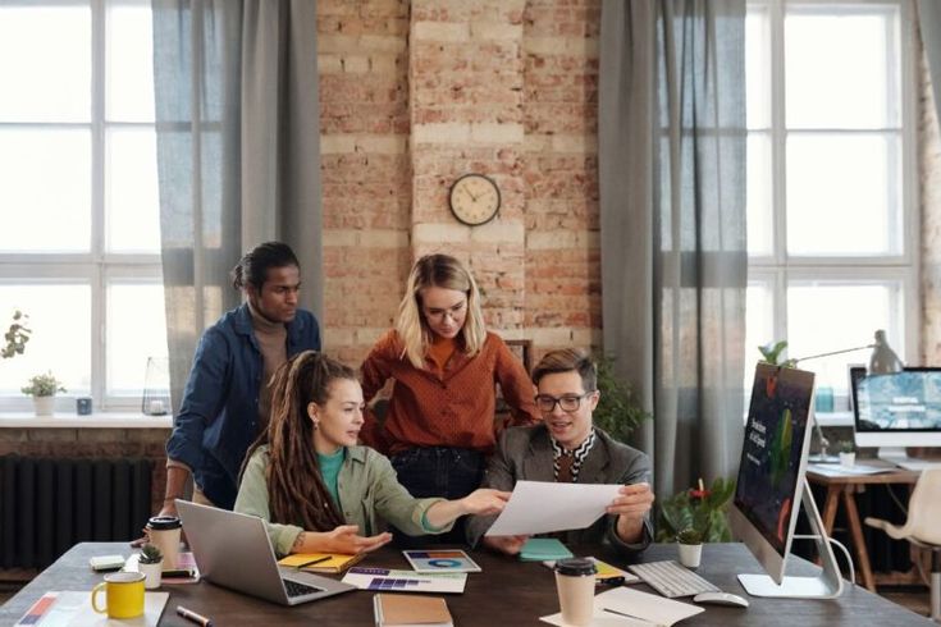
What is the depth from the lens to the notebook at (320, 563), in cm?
212.1
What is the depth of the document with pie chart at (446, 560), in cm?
217.0
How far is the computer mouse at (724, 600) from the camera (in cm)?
191.5
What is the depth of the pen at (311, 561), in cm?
212.0
